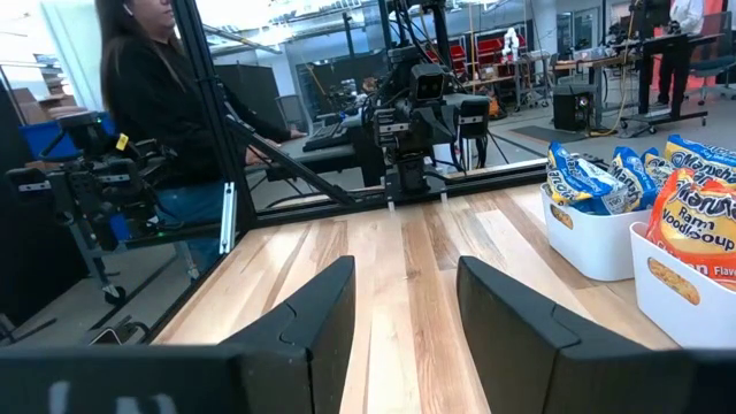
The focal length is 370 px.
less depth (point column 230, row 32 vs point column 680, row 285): point column 680, row 285
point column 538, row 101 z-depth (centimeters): 439.8
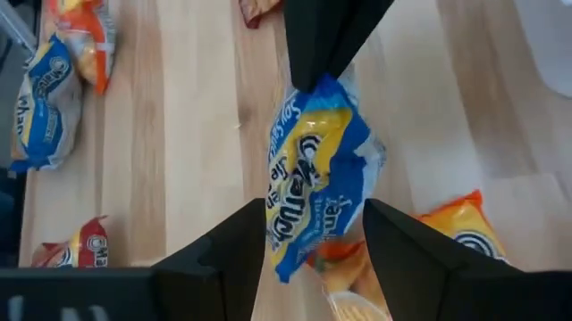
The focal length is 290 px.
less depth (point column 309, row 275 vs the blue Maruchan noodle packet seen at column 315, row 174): blue Maruchan noodle packet seen at column 315, row 174
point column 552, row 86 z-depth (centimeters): 18.0
